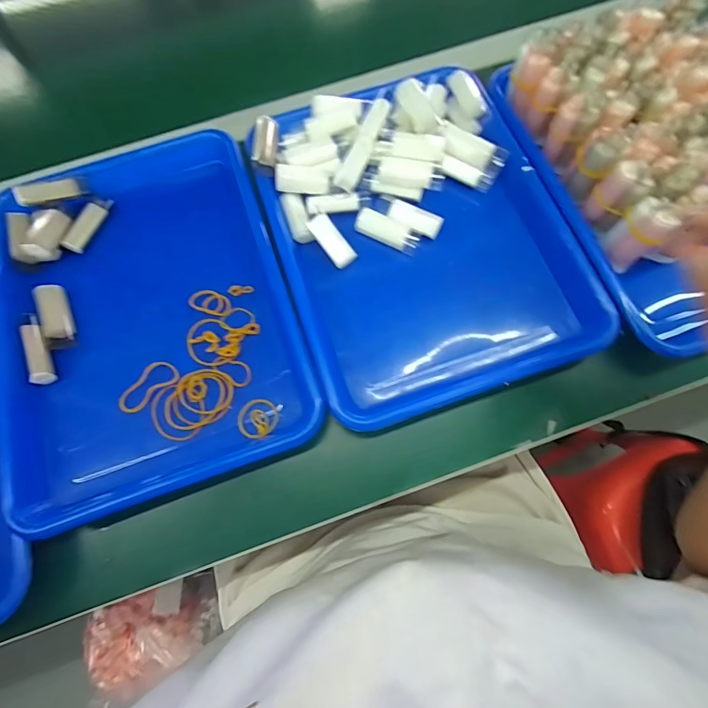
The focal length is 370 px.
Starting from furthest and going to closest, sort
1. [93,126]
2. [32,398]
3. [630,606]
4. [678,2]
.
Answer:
1. [93,126]
2. [678,2]
3. [32,398]
4. [630,606]

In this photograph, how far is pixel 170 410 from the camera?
0.32 metres

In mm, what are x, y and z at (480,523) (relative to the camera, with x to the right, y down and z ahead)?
(151, 202, 443)

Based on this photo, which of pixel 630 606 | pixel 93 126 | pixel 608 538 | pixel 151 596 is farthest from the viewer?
pixel 93 126

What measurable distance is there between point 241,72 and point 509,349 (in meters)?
2.05

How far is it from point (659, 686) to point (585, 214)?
337 millimetres

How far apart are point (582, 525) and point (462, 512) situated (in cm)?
32.1

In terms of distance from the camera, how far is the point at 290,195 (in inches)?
14.09

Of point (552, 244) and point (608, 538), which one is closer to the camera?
point (552, 244)

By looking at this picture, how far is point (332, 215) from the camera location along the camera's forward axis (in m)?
0.35

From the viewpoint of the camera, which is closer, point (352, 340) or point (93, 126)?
point (352, 340)

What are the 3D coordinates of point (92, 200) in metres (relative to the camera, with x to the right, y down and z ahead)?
(-0.255, -0.150, 0.363)

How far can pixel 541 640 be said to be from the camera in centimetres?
21.8

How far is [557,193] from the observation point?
340 mm

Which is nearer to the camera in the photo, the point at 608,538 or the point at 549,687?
the point at 549,687

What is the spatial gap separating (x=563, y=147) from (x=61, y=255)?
1.591 ft

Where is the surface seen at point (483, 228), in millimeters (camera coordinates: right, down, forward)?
(125, -122, 359)

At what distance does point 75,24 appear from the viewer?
1218mm

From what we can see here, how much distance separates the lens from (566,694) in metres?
0.19

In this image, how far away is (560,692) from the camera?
19.1 centimetres

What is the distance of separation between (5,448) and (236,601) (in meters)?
0.32

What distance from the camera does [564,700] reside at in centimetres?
18.8

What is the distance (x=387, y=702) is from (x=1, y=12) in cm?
153.2
